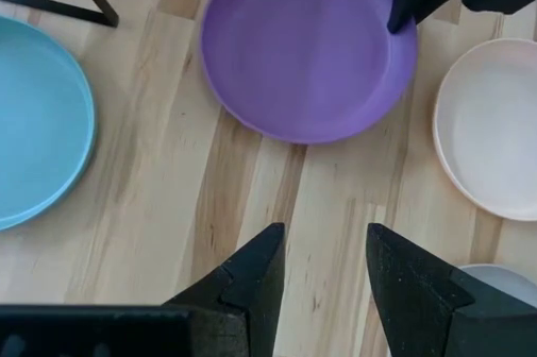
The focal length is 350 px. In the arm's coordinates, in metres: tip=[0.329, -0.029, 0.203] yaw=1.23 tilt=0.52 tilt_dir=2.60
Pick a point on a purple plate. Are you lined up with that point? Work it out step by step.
Purple plate: pixel (309, 68)
Where the gripper would land: (284, 236)
Error right in the picture ≈ 0.022 m
Error up in the picture ≈ 0.160 m
Picture right, in the arm's axes = (cos(yaw), sin(yaw)) = (cos(1.23), sin(1.23)) = (0.334, 0.942)
Picture up, in the arm's axes = (-sin(yaw), cos(yaw)) = (-0.942, 0.334)
Move = error right · picture right + error up · picture up = 0.022 · (0.334, 0.942) + 0.160 · (-0.942, 0.334) = (-0.143, 0.074) m
Target = tip + move = (0.329, -0.029) + (-0.143, 0.074) = (0.186, 0.045) m
Length of the move = √((-0.143)² + 0.074²) = 0.161 m
Lined up (within 0.02 m)? 0.161 ≥ 0.02, so no
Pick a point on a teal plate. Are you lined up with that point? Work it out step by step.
Teal plate: pixel (26, 114)
Where the gripper would land: (284, 236)
Error right in the picture ≈ -0.231 m
Error up in the picture ≈ 0.106 m
Picture right, in the arm's axes = (cos(yaw), sin(yaw)) = (cos(1.23), sin(1.23)) = (0.334, 0.942)
Picture up, in the arm's axes = (-sin(yaw), cos(yaw)) = (-0.942, 0.334)
Move = error right · picture right + error up · picture up = -0.231 · (0.334, 0.942) + 0.106 · (-0.942, 0.334) = (-0.177, -0.182) m
Target = tip + move = (0.329, -0.029) + (-0.177, -0.182) = (0.152, -0.211) m
Length of the move = √((-0.177)² + (-0.182)²) = 0.254 m
Lined up (within 0.02 m)? 0.254 ≥ 0.02, so no
